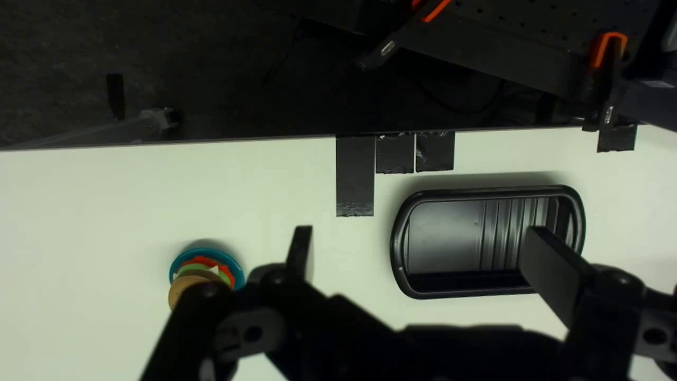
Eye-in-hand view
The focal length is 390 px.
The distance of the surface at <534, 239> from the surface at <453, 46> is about 33.8 centimeters.
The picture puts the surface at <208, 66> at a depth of 118.4 centimeters.
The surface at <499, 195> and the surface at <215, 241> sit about 37.9 centimeters from each other.
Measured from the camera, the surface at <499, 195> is 49.8 centimeters away.
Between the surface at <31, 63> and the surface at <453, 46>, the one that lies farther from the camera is the surface at <31, 63>.
